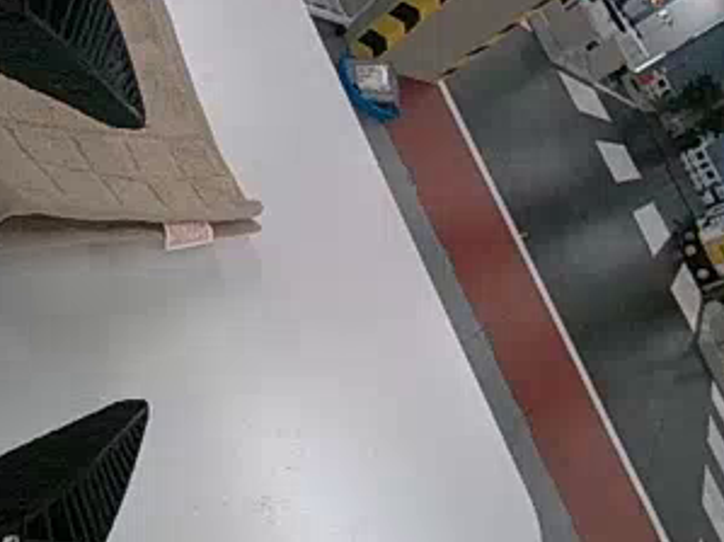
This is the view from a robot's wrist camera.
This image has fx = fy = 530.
**Is a small pale label in the frame?**
yes

**In this picture, how far from the camera is the point at (352,306)? Tell me briefly.**
I'd estimate 39 cm.

**Can you measure the point at (439,197) to the point at (371,422)? Tell me briefly.**
Roughly 222 cm.

